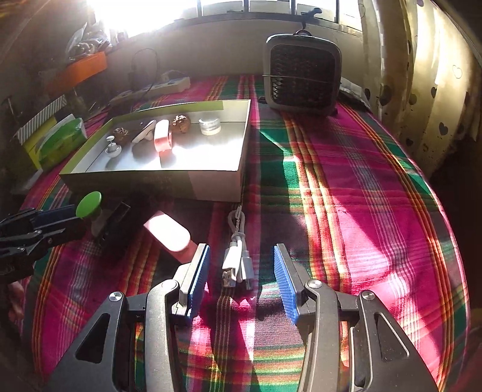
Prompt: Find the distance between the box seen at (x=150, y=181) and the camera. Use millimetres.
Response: 146 mm

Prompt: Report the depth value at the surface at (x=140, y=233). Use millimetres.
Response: 142 mm

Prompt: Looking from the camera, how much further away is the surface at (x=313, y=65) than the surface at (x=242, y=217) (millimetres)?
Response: 49 mm

